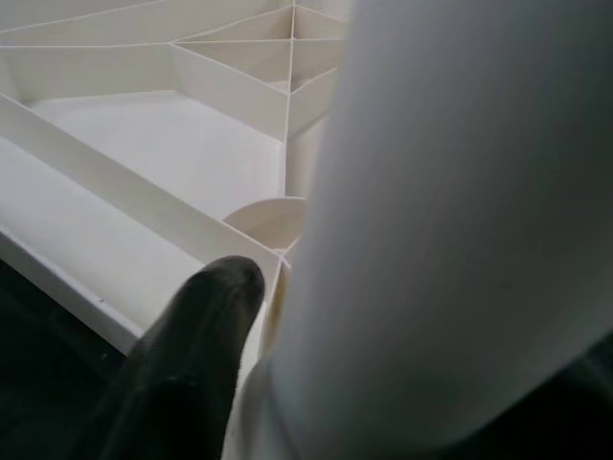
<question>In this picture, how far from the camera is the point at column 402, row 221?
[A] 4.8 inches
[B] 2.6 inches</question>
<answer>[B]</answer>
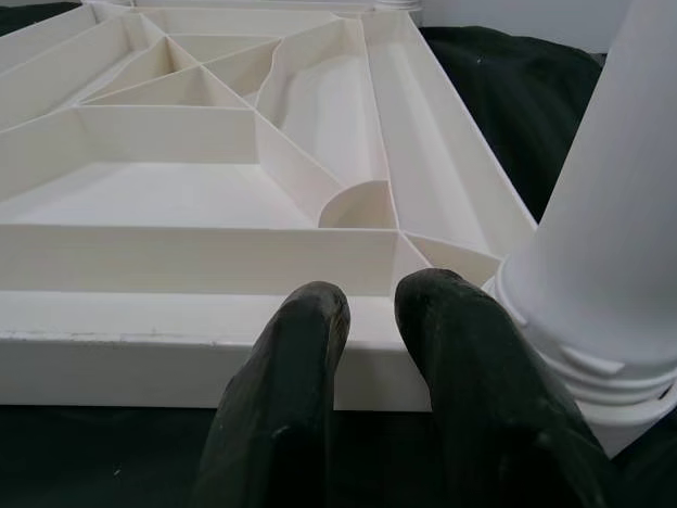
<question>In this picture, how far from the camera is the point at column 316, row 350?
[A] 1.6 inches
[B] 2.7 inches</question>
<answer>[B]</answer>
